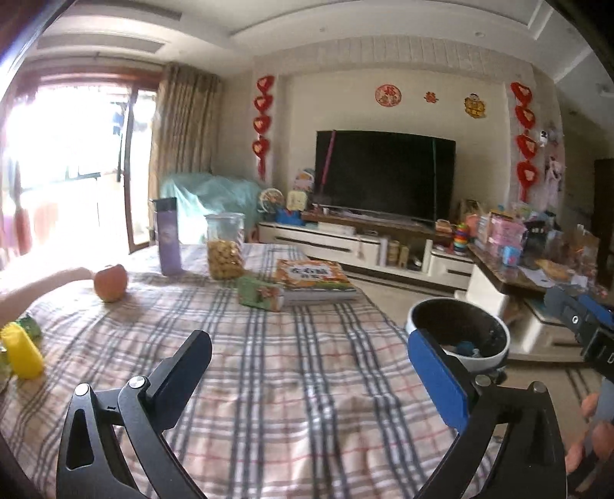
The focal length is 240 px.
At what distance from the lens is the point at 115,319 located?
0.314m

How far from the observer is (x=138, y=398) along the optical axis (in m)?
0.051

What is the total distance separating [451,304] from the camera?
0.419 m

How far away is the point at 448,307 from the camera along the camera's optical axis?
42.2 centimetres

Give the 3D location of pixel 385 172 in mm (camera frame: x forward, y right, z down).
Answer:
(1728, 594, -722)

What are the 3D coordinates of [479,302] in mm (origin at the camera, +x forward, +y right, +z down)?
(1052, 933, 216)

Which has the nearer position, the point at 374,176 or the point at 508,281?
the point at 508,281

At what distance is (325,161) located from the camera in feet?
6.255

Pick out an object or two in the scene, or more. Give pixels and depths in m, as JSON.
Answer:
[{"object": "purple bottle", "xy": [168, 236], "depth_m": 0.503}, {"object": "plaid-covered table", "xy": [292, 384], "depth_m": 0.258}, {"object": "apple", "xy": [111, 283], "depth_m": 0.366}, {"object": "snack jar", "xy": [225, 245], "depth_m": 0.518}, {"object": "green box", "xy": [261, 294], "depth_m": 0.417}, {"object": "book", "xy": [315, 280], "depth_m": 0.496}]

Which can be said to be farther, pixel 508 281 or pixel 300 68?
pixel 300 68

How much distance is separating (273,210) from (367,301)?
1.885 m

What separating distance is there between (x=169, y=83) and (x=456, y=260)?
3.221 metres

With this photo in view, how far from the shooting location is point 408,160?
1.615 meters

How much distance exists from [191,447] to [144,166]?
2.758m

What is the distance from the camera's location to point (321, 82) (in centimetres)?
188.9

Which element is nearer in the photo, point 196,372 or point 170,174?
point 196,372

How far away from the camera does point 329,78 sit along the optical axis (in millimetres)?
1840

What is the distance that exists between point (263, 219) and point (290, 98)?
1.370 metres
